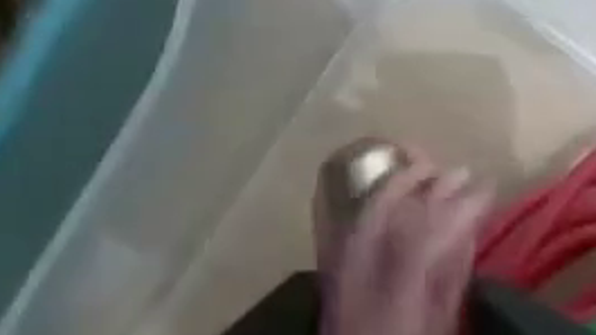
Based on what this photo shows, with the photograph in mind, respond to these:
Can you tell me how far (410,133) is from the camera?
12.5 centimetres

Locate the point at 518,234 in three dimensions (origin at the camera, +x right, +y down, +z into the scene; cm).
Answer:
(3.2, 1.0, 10.6)

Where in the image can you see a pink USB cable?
(399, 284)

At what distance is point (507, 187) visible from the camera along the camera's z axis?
0.122 m

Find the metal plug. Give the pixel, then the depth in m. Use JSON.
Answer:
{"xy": [365, 171], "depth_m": 0.110}

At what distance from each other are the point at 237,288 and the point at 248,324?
4.9 centimetres

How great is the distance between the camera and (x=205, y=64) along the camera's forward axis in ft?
0.427

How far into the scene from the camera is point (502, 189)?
12.2 centimetres

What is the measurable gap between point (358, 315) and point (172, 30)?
0.061m

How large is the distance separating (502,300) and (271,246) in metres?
0.050

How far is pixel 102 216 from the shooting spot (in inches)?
5.17

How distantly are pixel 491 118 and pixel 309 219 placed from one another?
3.6 centimetres

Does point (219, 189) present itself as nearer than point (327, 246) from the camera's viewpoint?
No

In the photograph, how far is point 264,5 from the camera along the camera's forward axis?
0.128 meters

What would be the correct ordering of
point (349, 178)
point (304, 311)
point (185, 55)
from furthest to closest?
1. point (185, 55)
2. point (349, 178)
3. point (304, 311)

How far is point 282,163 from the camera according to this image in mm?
129

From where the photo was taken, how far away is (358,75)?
127 mm

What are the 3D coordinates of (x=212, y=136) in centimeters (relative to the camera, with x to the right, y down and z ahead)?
(-1.5, -0.6, 13.2)

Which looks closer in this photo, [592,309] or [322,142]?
[592,309]
